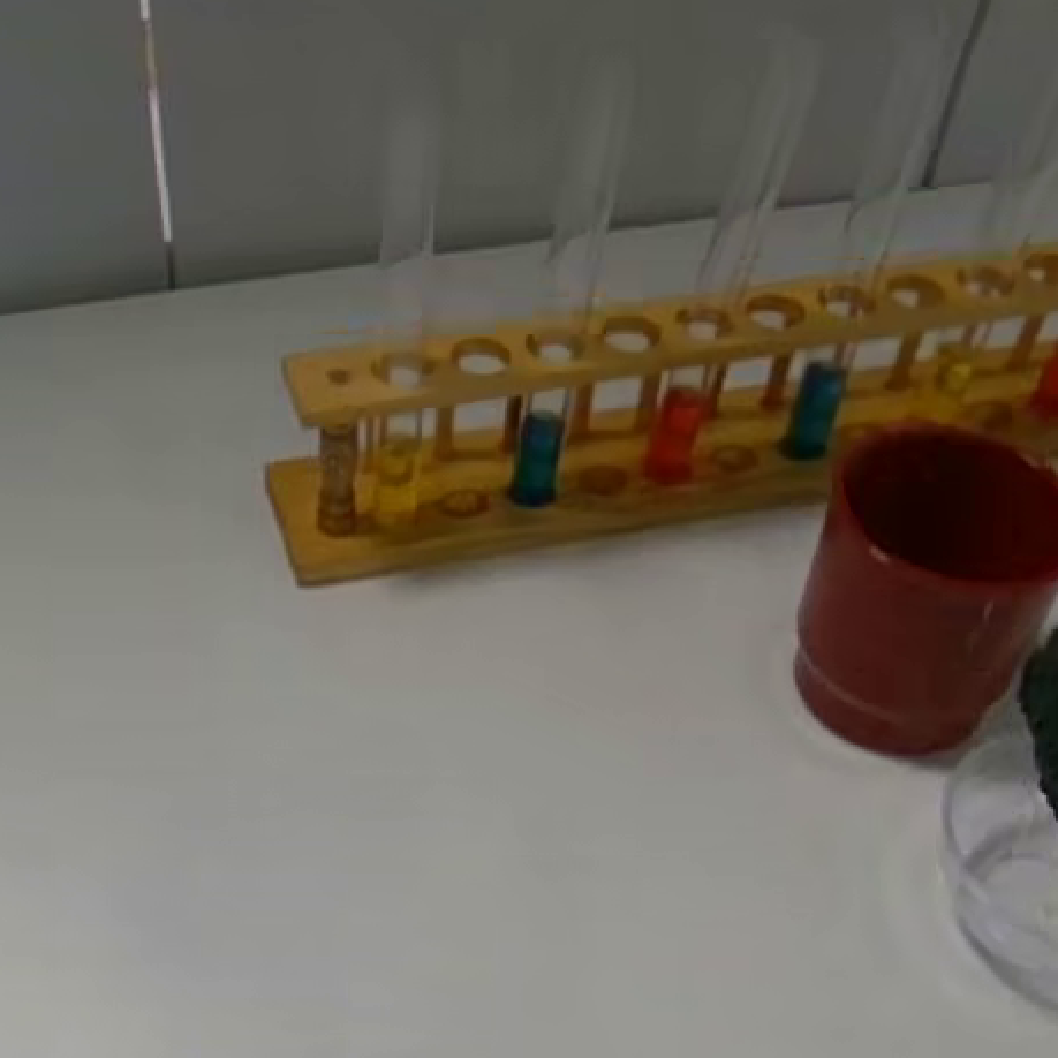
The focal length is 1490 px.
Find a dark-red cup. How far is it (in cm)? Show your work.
Pixel: (957, 522)
Edge pixels: (839, 734), (995, 442)
Span in the image = √((995 - 839)² + (734 - 442)²) = 331 px
Physical span ≈ 11.2 cm
Depth = focal length × physical span / span in the image = 1490 × 11.2 / 331 = 50.4 cm
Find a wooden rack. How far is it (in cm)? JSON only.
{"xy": [651, 344], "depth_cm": 54.5}
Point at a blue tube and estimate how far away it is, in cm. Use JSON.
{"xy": [814, 406], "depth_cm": 59.9}
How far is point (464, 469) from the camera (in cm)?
59.8
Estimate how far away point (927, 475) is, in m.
0.519
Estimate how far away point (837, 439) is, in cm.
60.9
